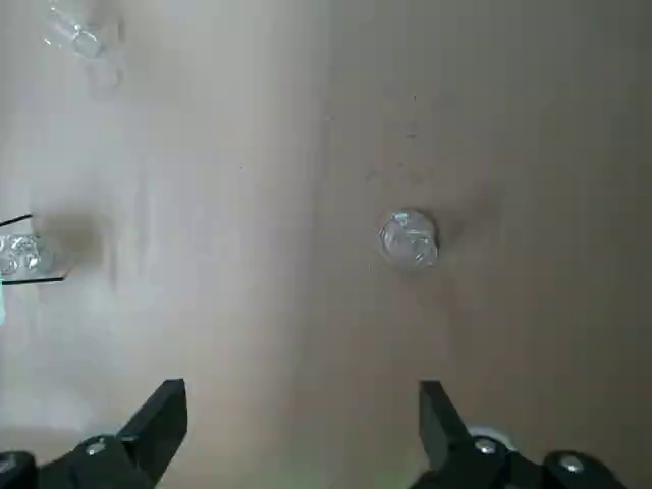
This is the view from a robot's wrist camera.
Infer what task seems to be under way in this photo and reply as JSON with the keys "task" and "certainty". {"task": "robotic handling of small items on a flat surface", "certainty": "moderate"}
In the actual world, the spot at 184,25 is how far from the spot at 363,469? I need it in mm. 749 mm
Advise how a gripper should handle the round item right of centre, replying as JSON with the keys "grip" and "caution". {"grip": "close slowly and gently around its sides", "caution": "it is clear and shiny, so it may be fragile and hard to see"}
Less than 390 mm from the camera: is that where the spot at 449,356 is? no
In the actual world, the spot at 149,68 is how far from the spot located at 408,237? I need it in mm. 463 mm
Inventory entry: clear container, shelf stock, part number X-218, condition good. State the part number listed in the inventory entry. The part number listed is X-218.
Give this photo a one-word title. Robotics
